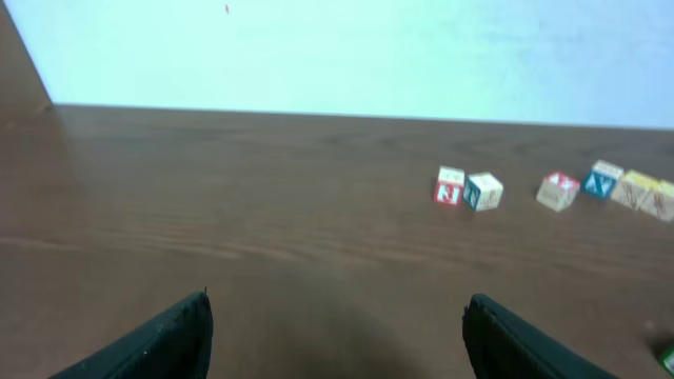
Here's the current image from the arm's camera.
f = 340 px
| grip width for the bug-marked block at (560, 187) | 3.9 cm |
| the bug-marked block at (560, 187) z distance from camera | 39.4 cm |
